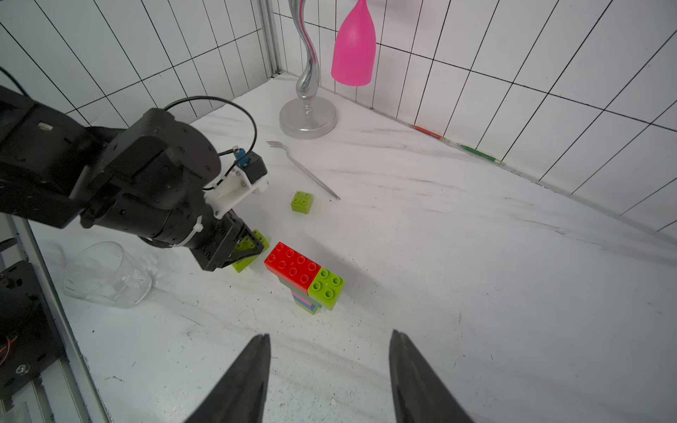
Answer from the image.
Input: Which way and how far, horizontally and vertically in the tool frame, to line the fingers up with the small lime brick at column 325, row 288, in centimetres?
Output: left 0.6 centimetres, down 10.3 centimetres
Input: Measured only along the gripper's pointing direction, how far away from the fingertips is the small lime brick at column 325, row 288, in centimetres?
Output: around 13.9 centimetres
